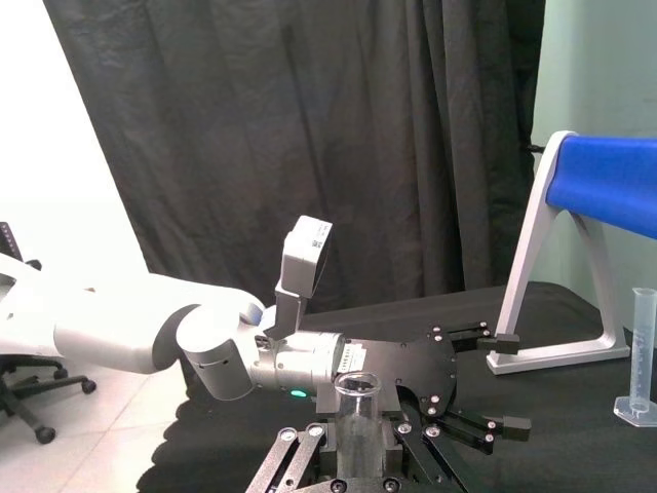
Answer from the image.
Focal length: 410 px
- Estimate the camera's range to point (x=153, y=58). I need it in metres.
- Depth: 1.135 metres.
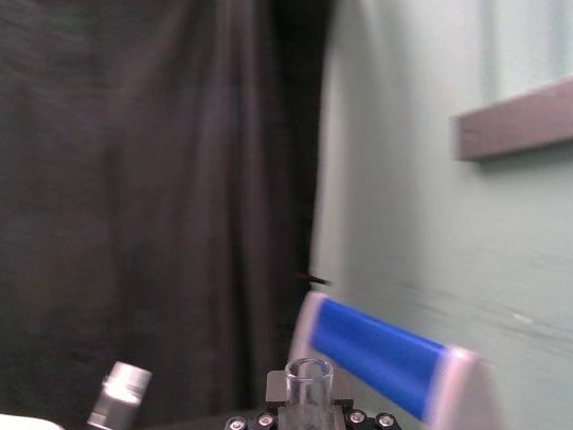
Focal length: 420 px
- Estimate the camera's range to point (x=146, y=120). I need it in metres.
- Depth: 1.212 metres.
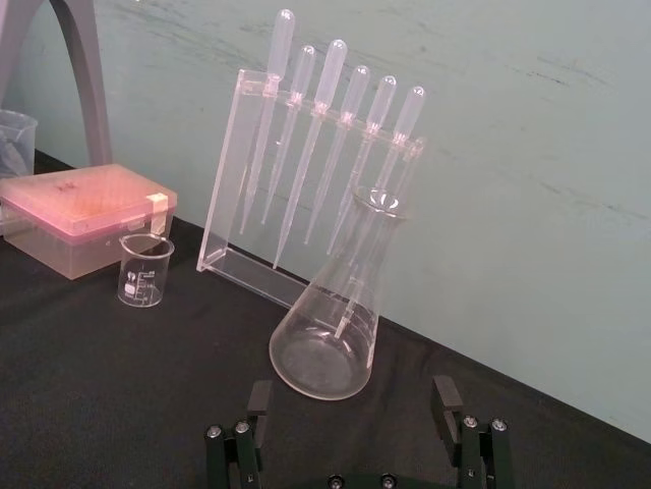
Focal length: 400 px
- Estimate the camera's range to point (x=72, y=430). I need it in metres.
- Depth: 0.222 metres.
